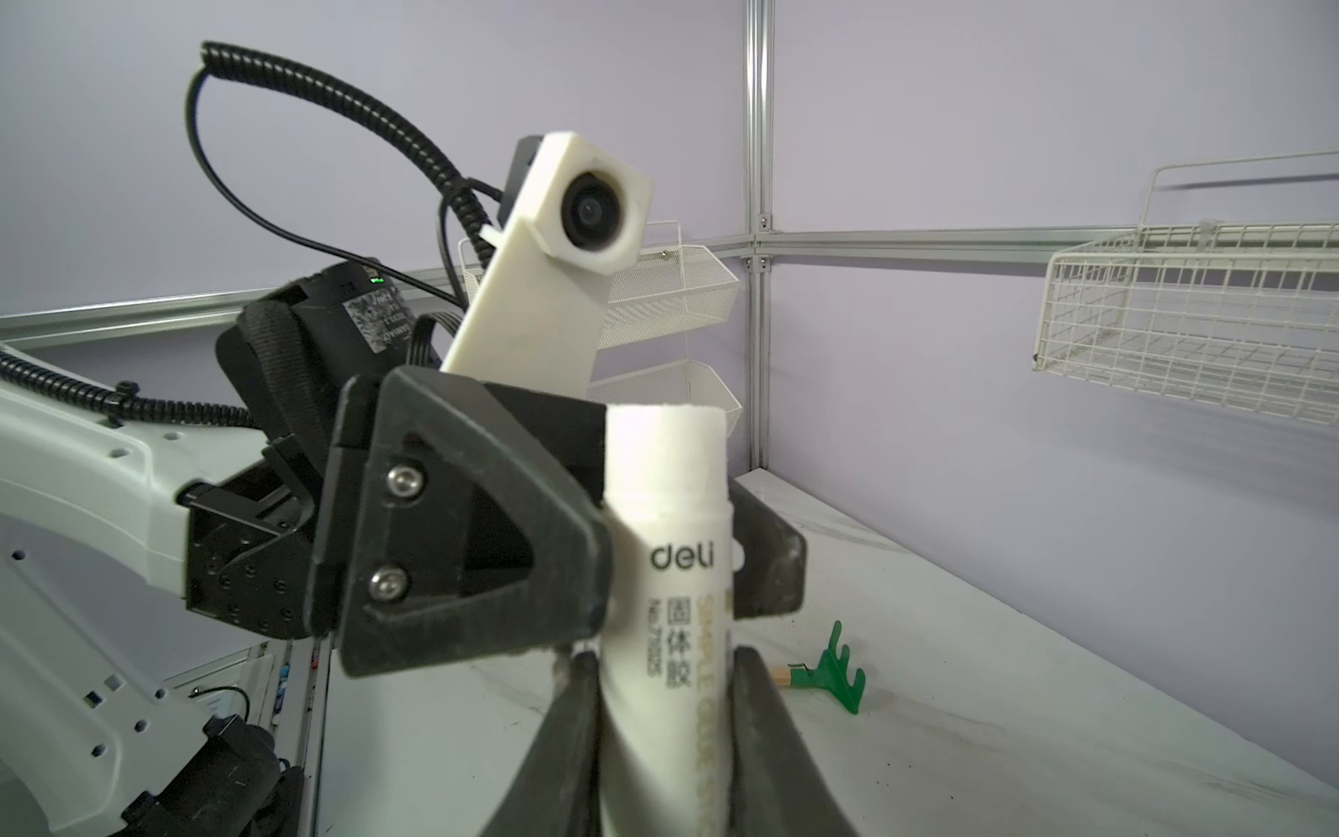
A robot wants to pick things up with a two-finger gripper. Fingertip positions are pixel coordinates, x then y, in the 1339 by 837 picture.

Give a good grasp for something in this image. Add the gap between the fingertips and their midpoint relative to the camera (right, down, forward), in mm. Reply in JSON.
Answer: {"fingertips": [[822, 639], [868, 711]], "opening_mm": 87, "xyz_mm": [190, 256, 489]}

